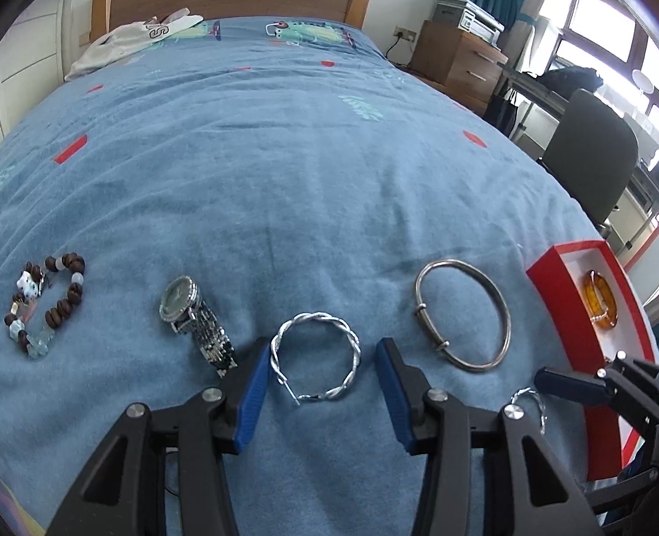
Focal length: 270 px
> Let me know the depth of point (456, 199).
approximately 202 millimetres
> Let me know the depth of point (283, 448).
approximately 83 millimetres
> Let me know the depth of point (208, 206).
approximately 138 millimetres
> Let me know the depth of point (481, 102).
approximately 1367 millimetres
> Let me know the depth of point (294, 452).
approximately 83 millimetres
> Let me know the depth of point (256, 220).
approximately 139 millimetres
